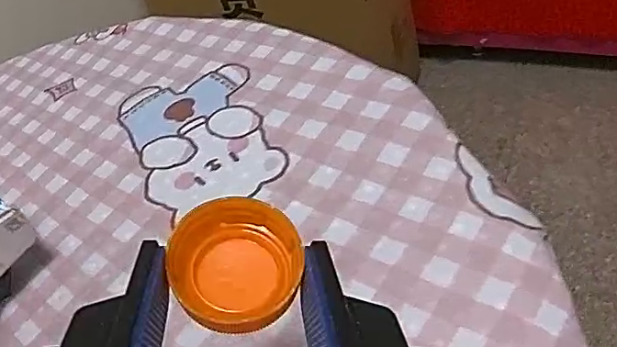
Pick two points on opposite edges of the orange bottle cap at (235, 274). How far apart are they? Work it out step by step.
True size ≈ 3.0 cm
Edges: (235, 196), (235, 333)
Size in pixels = 333 - 196 = 137 px
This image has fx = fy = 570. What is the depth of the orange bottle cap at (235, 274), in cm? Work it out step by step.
Distance = focal length × true size / size in pixels = 570 × 3.0 / 137 = 12.5 cm
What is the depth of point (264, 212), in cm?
12.5
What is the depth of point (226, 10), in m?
1.057
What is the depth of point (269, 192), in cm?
26.5
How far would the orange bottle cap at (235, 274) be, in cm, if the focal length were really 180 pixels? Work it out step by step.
Distance = focal length × true size / size in pixels = 180 × 3.0 / 137 = 3.9 cm
